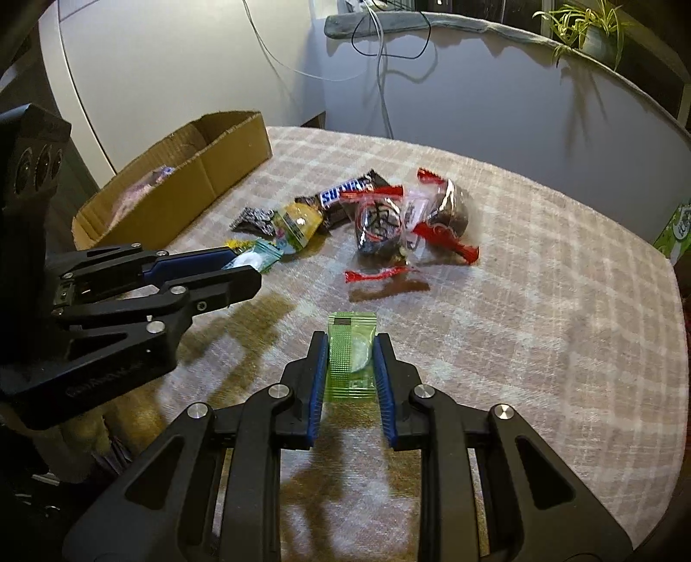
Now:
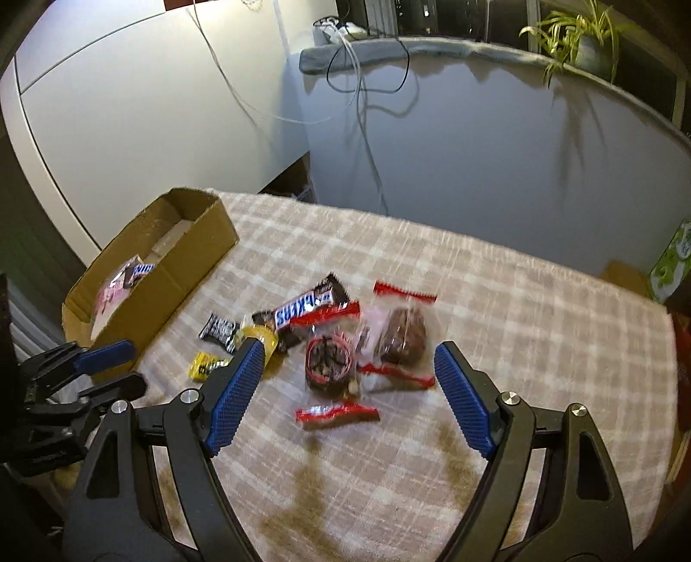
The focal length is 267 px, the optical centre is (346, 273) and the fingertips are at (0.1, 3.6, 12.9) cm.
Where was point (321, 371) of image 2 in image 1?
[374, 231]
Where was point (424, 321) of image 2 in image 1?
[465, 202]
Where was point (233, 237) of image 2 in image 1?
[268, 151]
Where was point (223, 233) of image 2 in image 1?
[259, 144]
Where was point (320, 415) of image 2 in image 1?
[371, 277]
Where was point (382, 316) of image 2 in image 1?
[426, 197]
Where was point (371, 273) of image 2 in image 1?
[406, 177]
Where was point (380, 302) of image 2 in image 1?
[422, 188]
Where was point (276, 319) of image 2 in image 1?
[321, 199]
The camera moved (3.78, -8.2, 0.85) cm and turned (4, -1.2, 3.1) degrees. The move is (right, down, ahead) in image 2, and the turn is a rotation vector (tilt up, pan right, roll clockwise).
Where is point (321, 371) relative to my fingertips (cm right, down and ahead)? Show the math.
Same point in image 1: (374, 231)
Lens distortion: small
With the camera's turn undone = (374, 231) rotated by (-4, 1.2, -3.1) degrees = (378, 248)
Disparity in y = 248 - 371 = -123 px
Pixels from centre = 248 - 273 = -25 px
Depth = (focal length * move down - pixels from centre * move ahead) / disparity = (267 * (-8.2) - (-25) * 0.85) / (-123) = (-2189.4 - (-21.25)) / (-123) = -2168.15 / (-123) = 17.6 cm
Right of the camera: about -1.7 cm
Down from the camera: about 6.8 cm
From the fingertips = (right, down, depth) - fingertips = (-1.7, 6.8, 17.6) - (0.1, 3.6, 12.9) = (-1.8, 3.2, 4.7) cm
Would the fingertips close on that exact spot? no
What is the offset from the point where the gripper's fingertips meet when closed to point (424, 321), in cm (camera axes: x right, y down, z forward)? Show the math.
Same point in image 1: (465, 202)
Lens distortion: too large to triangulate
Estimated depth: about 18.0 cm
Right of the camera: about 5.5 cm
Down from the camera: about 3.4 cm
From the fingertips = (right, down, depth) - fingertips = (5.5, 3.4, 18.0) - (0.1, 3.6, 12.9) = (5.4, -0.2, 5.1) cm
Would the fingertips close on that exact spot? no
